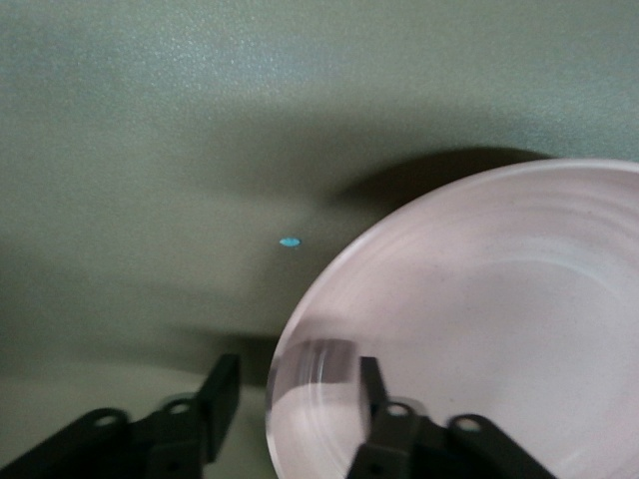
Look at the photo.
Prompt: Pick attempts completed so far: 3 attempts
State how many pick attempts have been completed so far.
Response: 3 attempts

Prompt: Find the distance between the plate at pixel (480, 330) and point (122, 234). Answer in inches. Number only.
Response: 6

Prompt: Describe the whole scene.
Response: A shiny, pale pink round dish sits on a plain grey-green surface, partly cut off by the edge of the view. A small bright blue speck lies on the surface nearby. Two black gripper fingers reach in from the bottom, one of them over the dish.

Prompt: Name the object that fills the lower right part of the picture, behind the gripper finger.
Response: A pale pink plate

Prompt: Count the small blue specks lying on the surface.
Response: One

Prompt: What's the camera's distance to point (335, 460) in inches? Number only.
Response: 7

